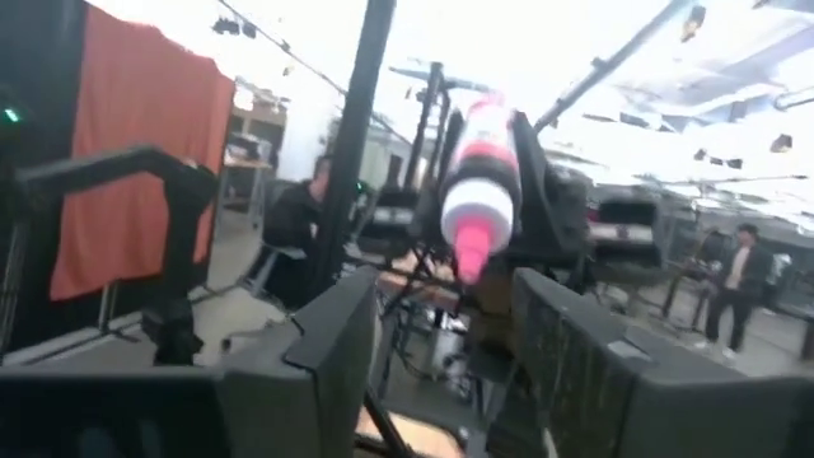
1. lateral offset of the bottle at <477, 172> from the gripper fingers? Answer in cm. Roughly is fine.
From here, 2 cm right.
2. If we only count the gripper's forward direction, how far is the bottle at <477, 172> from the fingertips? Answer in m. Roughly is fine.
0.09 m or so.
